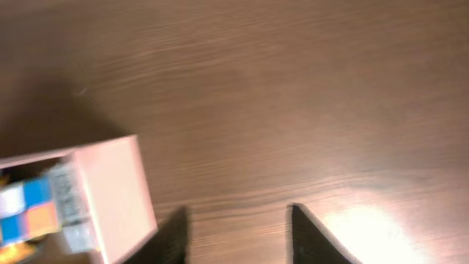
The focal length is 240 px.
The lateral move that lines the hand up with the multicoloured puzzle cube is 19 centimeters to the left.
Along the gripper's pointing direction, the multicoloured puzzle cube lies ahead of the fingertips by 9 centimeters.
